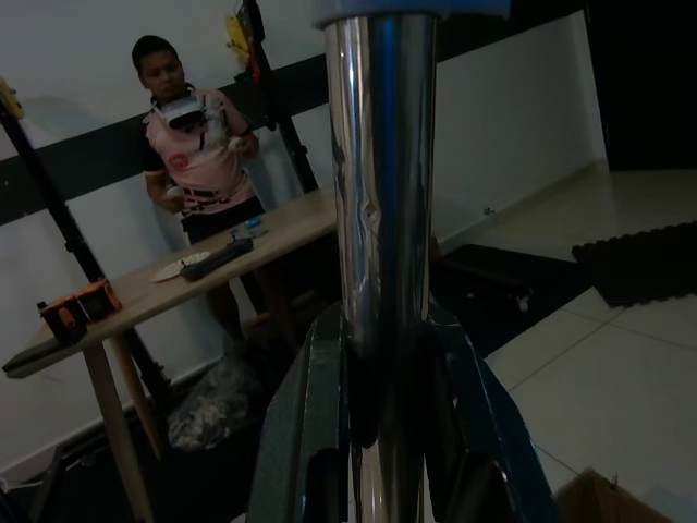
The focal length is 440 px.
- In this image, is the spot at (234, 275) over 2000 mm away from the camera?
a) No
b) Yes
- a
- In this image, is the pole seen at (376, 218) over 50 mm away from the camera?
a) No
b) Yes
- b
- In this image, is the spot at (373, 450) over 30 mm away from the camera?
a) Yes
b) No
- a
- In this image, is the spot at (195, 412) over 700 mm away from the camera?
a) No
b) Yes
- b
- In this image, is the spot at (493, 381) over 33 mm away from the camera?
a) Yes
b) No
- a
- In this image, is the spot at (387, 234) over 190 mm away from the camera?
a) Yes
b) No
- b
